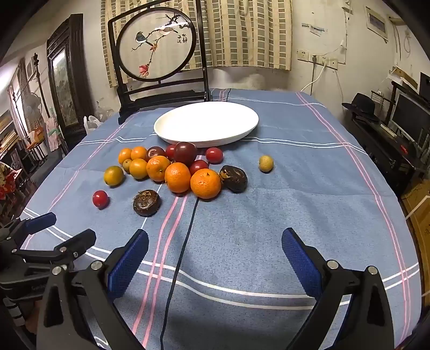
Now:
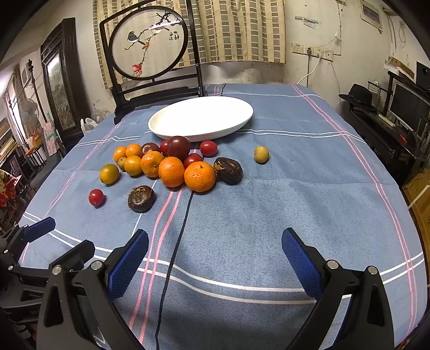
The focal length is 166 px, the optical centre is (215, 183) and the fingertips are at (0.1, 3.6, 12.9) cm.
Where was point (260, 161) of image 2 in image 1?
[264, 170]
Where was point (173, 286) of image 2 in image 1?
[179, 291]
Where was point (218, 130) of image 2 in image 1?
[223, 137]
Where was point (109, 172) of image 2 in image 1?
[114, 174]
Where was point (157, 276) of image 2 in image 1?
[163, 281]
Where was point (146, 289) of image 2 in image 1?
[151, 292]
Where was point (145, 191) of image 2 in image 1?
[151, 195]
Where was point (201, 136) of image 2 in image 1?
[207, 143]
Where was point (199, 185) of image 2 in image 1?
[205, 192]
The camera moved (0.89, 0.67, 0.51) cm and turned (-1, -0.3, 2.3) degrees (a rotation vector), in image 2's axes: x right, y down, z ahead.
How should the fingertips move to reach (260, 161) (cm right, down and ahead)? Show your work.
Same point in image 1: (264, 170)
Lens distortion: small
Corrected for the turn = (264, 170) rotated by (1, 0.3, -2.3) degrees = (264, 165)
Disparity in x = 264 - 260 = 4 px, too small to triangulate
Estimated depth ≈ 25.9 cm
Right of the camera ≈ 7.2 cm
Down from the camera ≈ -3.5 cm
From the fingertips = (right, down, depth) - fingertips = (7.2, -3.5, 25.9) - (0.1, 3.6, 12.9) = (7.1, -7.1, 13.0) cm
Between the fingers? no
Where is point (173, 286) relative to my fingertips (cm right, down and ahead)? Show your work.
Same point in image 1: (179, 291)
Lens distortion: large, but it has little effect on this depth
Corrected for the turn = (179, 291) rotated by (1, 0.3, -2.3) degrees = (185, 288)
Disparity in x = 185 - 173 = 12 px
Pixels from centre = 185 - 215 = -30 px
Depth = (focal length * move right - pixels from centre * move ahead) / disparity = (166 * 0.89 - (-30) * 0.51) / 12 = (147.74 - (-15.3)) / 12 = 163.04 / 12 = 13.6 cm
Right of the camera ≈ -4.2 cm
Down from the camera ≈ 10.1 cm
From the fingertips = (right, down, depth) - fingertips = (-4.2, 10.1, 13.6) - (0.1, 3.6, 12.9) = (-4.3, 6.5, 0.7) cm
Between the fingers? no
